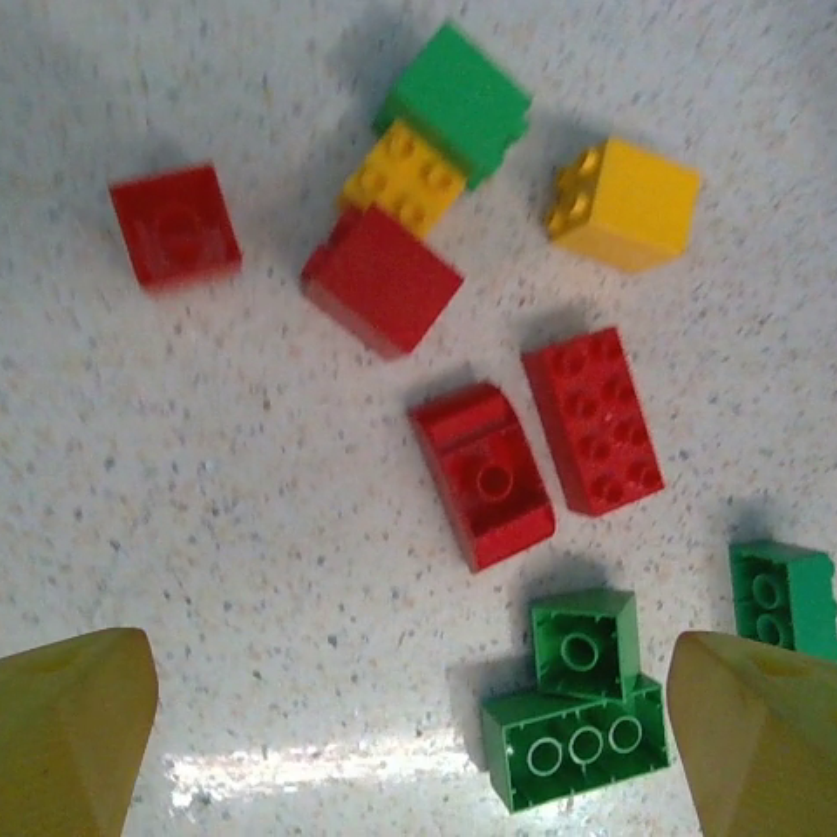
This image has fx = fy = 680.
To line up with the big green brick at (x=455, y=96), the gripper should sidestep right.
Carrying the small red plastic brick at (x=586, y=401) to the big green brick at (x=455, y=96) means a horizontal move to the left in the frame.
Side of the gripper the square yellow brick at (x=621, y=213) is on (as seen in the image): right
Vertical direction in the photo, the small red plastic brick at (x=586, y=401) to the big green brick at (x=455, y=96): up.
